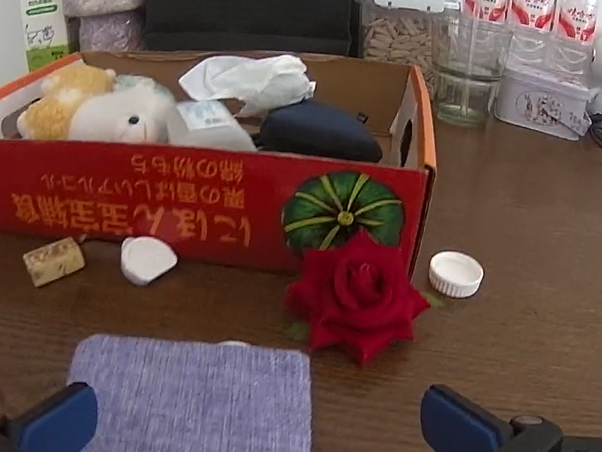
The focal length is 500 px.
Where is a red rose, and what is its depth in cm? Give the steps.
Position in the image: (354, 292)
Edges: (328, 250), (381, 350)
Size in the image = √((381 - 328)² + (350 - 250)²) = 113 px
Physical size ≈ 5.1 cm
Distance from the camera = focal length · physical size / size in the image = 500 · 5.1 / 113 = 22.6 cm
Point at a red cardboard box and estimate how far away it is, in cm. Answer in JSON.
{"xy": [224, 207], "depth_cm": 25.1}
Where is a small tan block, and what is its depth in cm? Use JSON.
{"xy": [60, 259], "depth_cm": 26.4}
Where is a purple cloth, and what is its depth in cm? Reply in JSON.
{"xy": [205, 398], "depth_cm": 18.4}
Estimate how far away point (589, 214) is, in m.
0.335
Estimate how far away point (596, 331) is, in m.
0.229
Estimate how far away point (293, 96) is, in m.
0.308
